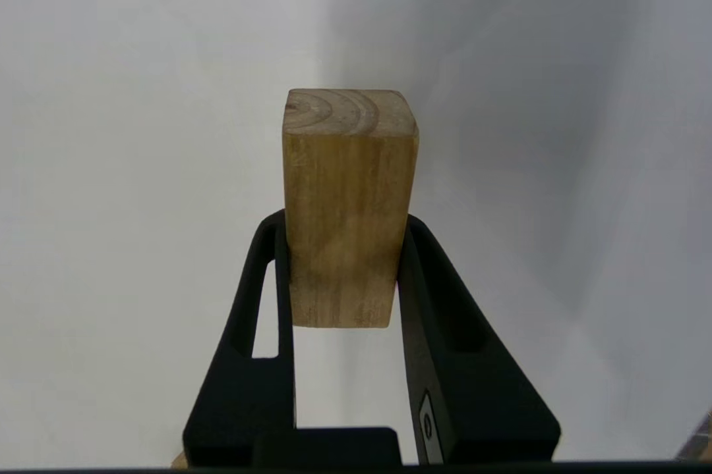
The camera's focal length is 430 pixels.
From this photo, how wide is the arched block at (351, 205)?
I'd say 1.1 inches.

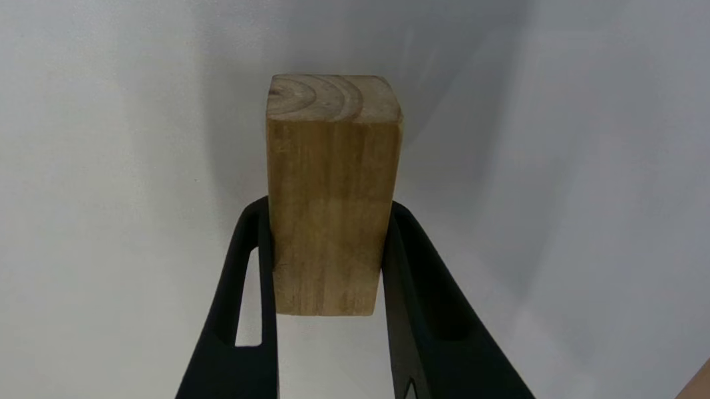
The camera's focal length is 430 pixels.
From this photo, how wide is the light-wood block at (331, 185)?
I'd say 1.1 inches.

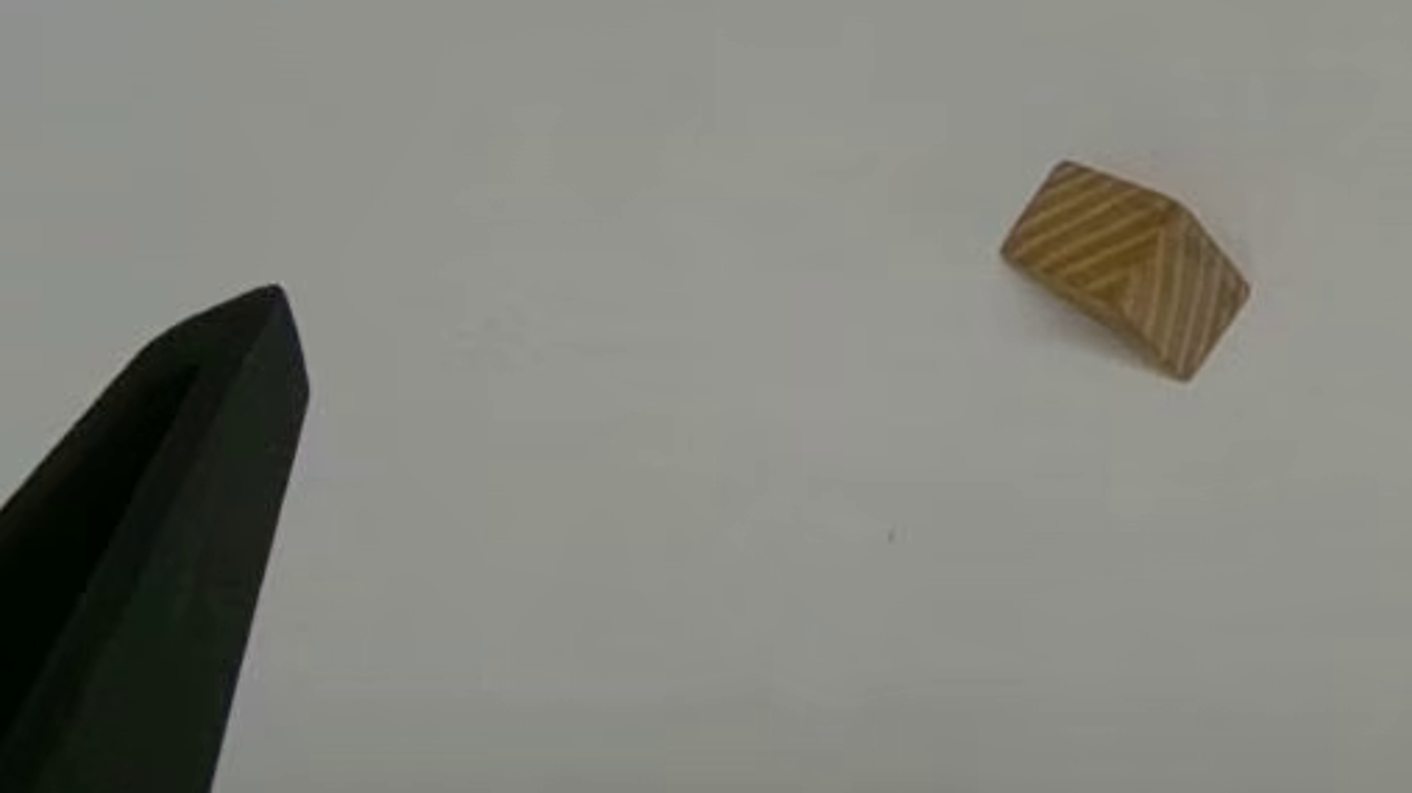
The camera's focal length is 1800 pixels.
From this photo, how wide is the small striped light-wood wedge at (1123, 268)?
I'd say 1.1 inches.

